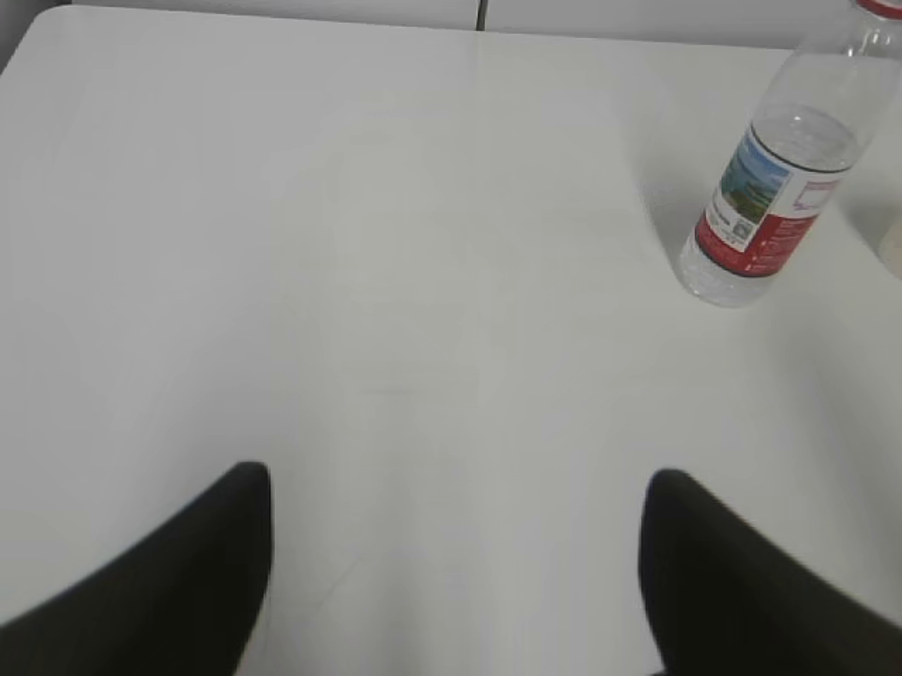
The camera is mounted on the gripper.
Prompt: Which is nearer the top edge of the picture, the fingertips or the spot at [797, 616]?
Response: The fingertips

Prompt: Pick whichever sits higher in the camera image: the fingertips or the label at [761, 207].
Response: The label at [761, 207]

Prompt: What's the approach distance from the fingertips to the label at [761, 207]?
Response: Approx. 295 millimeters

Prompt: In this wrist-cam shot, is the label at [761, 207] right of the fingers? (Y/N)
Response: Y

